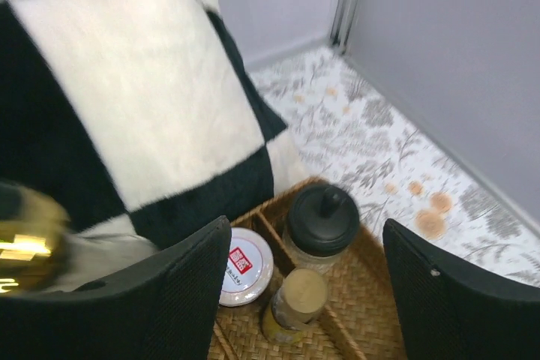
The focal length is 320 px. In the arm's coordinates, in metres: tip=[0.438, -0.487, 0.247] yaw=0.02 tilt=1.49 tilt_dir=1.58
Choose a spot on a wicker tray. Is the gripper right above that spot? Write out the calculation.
Wicker tray: at (356, 318)
Going straight down, the gripper lands at: (291, 275)
Offset right in the image ≈ 0.086 m
Offset up in the image ≈ 0.010 m, after correcting for the viewing angle (in raw pixels, the point is below the landing spot)
Image right, in the arm's axes = (cos(yaw), sin(yaw)) = (cos(0.02), sin(0.02)) = (1.000, 0.020)
Image up, in the arm's axes = (-sin(yaw), cos(yaw)) = (-0.020, 1.000)
Move = offset right · image right + offset up · image up = 0.086 · (1.000, 0.020) + 0.010 · (-0.020, 1.000) = (0.086, 0.012) m
Target = tip + move = (0.438, -0.487) + (0.086, 0.012) = (0.524, -0.475) m
Length of the move = √(0.086² + 0.012²) = 0.087 m
Lined up (within 0.02 m)? 0.087 ≥ 0.02, so no
